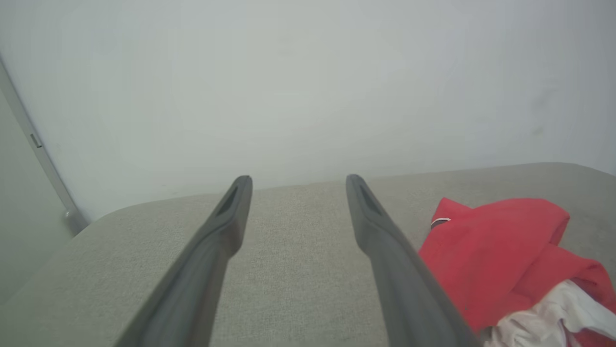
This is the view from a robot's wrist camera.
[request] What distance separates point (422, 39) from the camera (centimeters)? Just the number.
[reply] 56.1
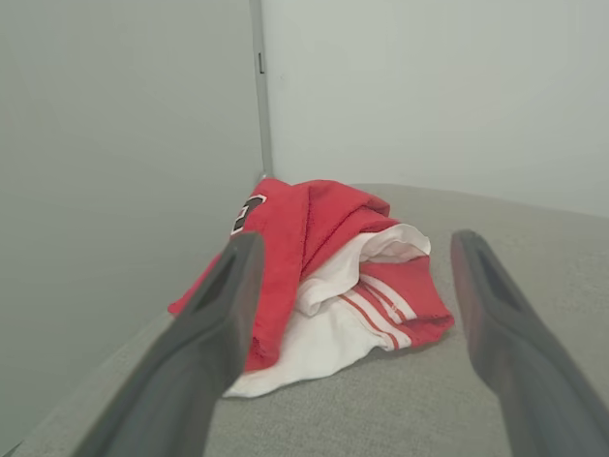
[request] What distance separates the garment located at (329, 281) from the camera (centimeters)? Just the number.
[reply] 36.2
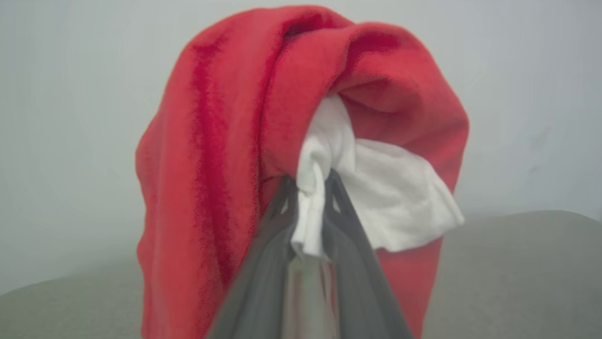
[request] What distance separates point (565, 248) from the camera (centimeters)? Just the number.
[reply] 43.5
